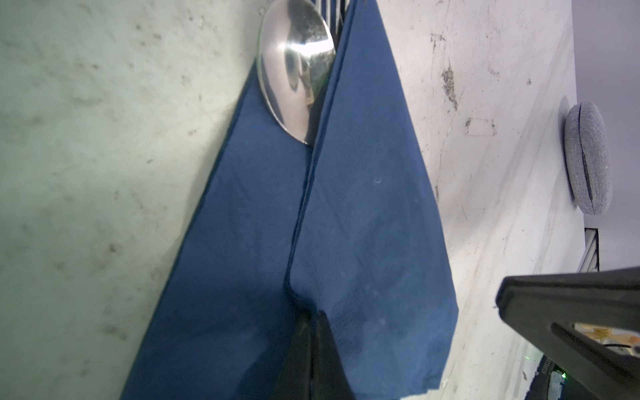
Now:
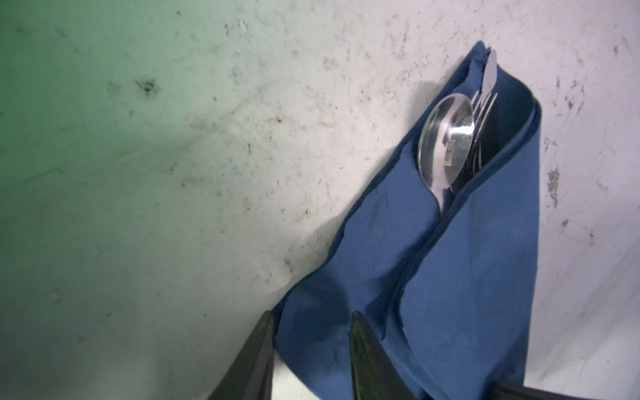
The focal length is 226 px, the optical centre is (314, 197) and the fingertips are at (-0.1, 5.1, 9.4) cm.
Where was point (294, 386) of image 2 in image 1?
out of view
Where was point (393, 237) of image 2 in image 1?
[272, 225]
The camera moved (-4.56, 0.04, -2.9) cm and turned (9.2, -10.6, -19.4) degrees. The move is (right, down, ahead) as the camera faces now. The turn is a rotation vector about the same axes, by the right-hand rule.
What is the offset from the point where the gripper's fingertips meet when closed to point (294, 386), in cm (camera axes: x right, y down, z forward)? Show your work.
Same point in image 1: out of view, so can't triangulate
Estimated depth ≈ 10.3 cm
Right of the camera ≈ -0.9 cm
Down from the camera ≈ 8.1 cm
Offset = (right, down, depth) - fingertips = (-0.9, 8.1, 10.3) - (-0.1, 5.1, 9.4) = (-0.8, 3.0, 0.9) cm
Between the fingers? no
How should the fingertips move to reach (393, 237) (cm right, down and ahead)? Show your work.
Same point in image 1: (272, 225)
Lens distortion: small
Corrected for the turn = (272, 225) rotated by (-9.2, 10.6, 19.4) degrees = (300, 252)
Disparity in x = 300 - 393 = -93 px
Pixels from centre = 300 - 314 = -14 px
Depth = (focal length · move right - pixels from centre · move ahead) / disparity = (226 · (-4.56) - (-14) · (-2.9)) / (-93) = (-1030.56 - 40.6) / (-93) = -1071.16 / (-93) = 11.5 cm
Right of the camera = (x - centre x) · depth / focal length = (393 - 314) · 11.5 / 226 = 4.0 cm
Down from the camera = (y - centre y) · depth / focal length = (237 - 197) · 11.5 / 226 = 2.0 cm
Offset = (right, down, depth) - fingertips = (4.0, 2.0, 11.5) - (-0.1, 5.1, 9.4) = (4.1, -3.1, 2.1) cm
Between the fingers? no
